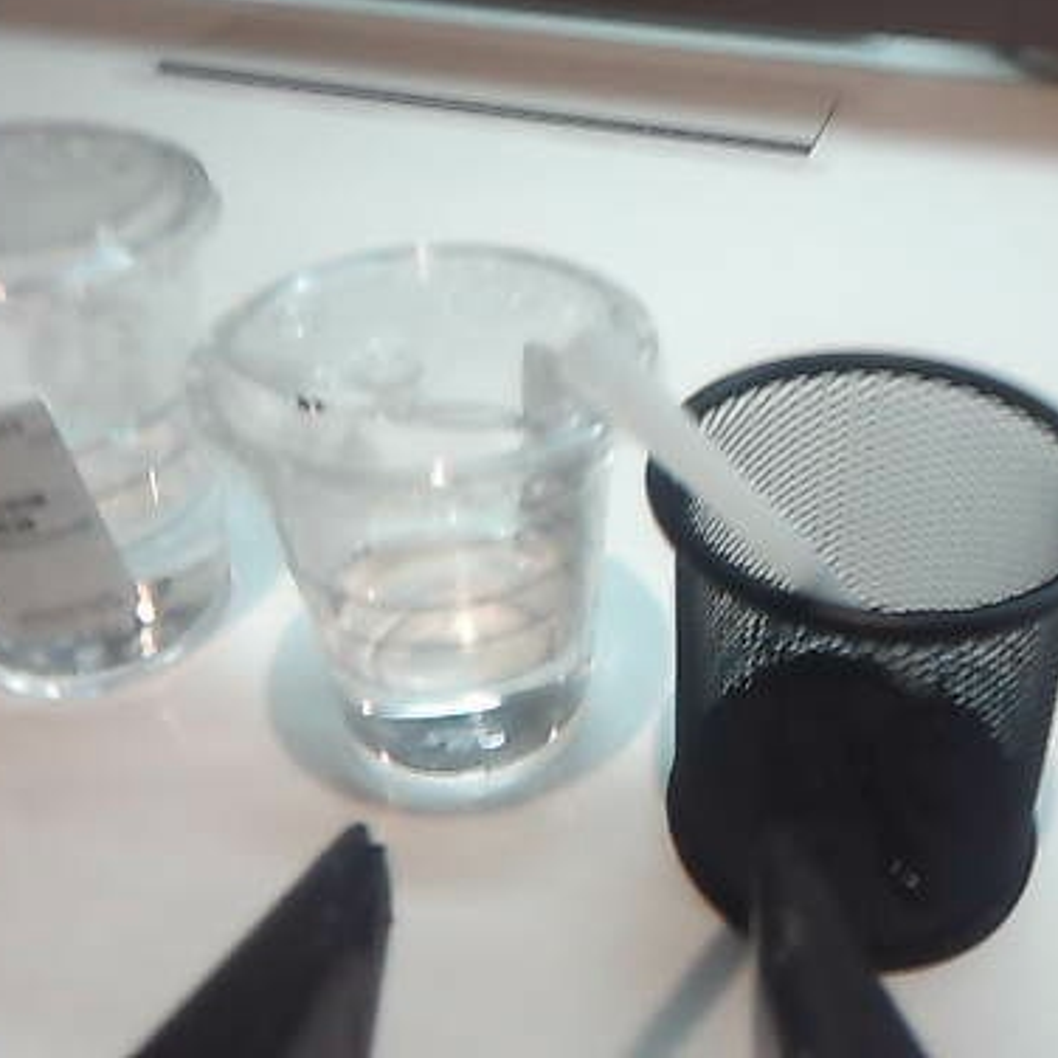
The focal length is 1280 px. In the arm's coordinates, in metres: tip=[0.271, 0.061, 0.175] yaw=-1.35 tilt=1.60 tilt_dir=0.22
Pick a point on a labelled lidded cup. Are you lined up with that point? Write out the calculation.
Labelled lidded cup: pixel (9, 415)
Going straight down, the gripper lands: below the image
Gap right in the image ≈ -0.137 m
Gap up in the image ≈ 0.163 m
Image right, in the arm's axes = (cos(yaw), sin(yaw)) = (cos(-1.35), sin(-1.35)) = (0.219, -0.976)
Image up, in the arm's axes = (-sin(yaw), cos(yaw)) = (0.976, 0.219)
Move = gap right * image right + gap up * image up = -0.137 * (0.219, -0.976) + 0.163 * (0.976, 0.219) = (0.129, 0.169) m
New position = tip + move = (0.271, 0.061) + (0.129, 0.169) = (0.400, 0.230) m
Length of the move = sqrt(0.129^2 + 0.169^2) = 0.213 m
Lined up (within 0.02 m)? 0.213 >= 0.02, so no
